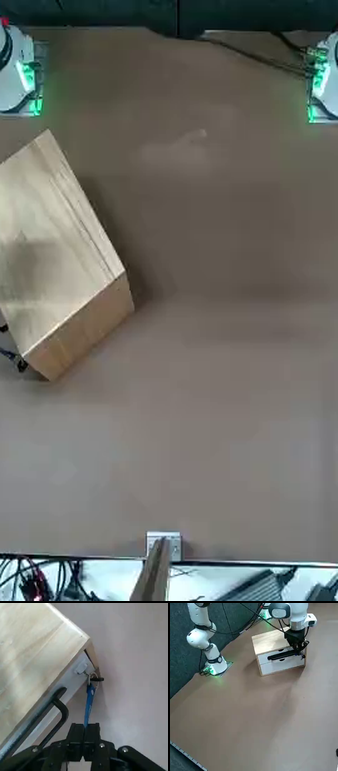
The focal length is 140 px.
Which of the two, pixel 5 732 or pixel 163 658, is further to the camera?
pixel 163 658

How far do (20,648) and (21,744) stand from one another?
0.483 feet

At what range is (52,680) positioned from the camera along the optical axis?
14.5 cm

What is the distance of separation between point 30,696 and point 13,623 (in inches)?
3.21

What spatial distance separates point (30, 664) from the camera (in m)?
0.148

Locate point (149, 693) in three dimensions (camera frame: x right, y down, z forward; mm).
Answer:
(163, 15, 327)

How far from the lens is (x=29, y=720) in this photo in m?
0.179

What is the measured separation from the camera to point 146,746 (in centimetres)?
32.7

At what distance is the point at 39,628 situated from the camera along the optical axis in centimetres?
14.7

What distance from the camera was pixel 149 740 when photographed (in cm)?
32.6

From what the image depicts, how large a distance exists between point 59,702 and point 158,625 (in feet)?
1.021

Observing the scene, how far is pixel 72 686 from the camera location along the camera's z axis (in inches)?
9.59

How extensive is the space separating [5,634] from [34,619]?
0.117 ft

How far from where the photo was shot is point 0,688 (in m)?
0.152

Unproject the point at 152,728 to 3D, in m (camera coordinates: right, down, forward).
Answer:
(0.172, 0.105, 0.325)

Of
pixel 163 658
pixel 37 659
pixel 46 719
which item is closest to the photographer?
pixel 37 659

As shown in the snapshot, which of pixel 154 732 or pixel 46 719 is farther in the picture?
pixel 154 732

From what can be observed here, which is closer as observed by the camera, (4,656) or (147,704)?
(4,656)

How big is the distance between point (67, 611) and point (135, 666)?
0.748 feet

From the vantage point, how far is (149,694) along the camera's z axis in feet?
1.073

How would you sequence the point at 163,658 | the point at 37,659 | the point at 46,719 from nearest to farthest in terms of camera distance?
the point at 37,659 < the point at 46,719 < the point at 163,658

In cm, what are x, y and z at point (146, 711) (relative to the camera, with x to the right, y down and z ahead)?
(15.6, 6.1, 32.8)

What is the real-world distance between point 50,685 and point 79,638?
2.29 inches
